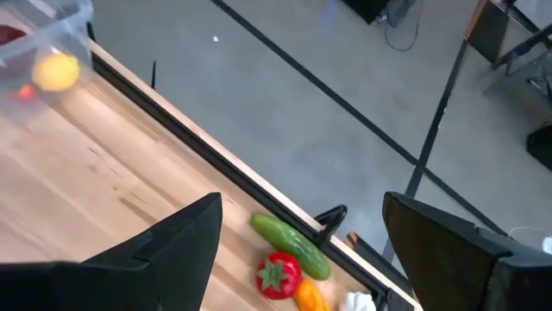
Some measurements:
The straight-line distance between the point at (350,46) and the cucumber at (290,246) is 217 centimetres.
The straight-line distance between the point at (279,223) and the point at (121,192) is 25 centimetres.
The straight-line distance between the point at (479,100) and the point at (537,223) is 117 centimetres.
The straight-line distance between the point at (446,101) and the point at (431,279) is 281 centimetres.
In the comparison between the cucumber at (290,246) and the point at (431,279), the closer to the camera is the point at (431,279).
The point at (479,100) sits 266 centimetres from the camera.
